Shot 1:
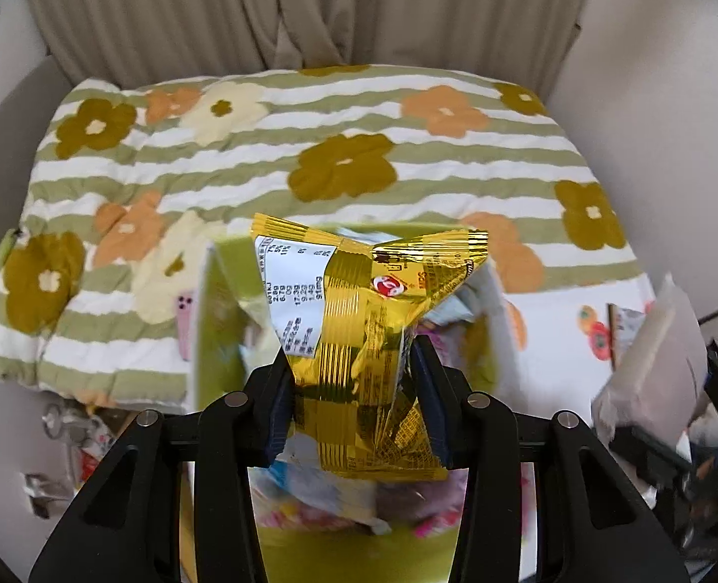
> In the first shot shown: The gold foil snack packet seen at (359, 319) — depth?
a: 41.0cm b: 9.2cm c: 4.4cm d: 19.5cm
b: 9.2cm
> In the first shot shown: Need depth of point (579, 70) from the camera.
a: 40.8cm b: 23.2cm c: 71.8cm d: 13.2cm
c: 71.8cm
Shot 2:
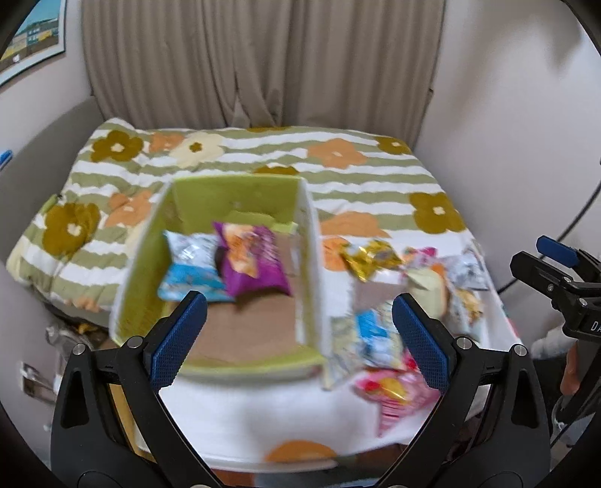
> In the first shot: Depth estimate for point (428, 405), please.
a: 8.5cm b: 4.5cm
a: 8.5cm
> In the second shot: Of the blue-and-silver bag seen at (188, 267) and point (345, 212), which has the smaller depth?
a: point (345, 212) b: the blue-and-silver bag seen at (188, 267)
b: the blue-and-silver bag seen at (188, 267)
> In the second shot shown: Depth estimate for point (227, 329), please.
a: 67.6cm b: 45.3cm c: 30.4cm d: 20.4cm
c: 30.4cm
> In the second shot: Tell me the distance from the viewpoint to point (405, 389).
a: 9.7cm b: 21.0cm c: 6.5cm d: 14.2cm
b: 21.0cm
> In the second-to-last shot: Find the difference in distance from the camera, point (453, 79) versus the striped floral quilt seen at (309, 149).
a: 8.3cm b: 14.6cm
b: 14.6cm
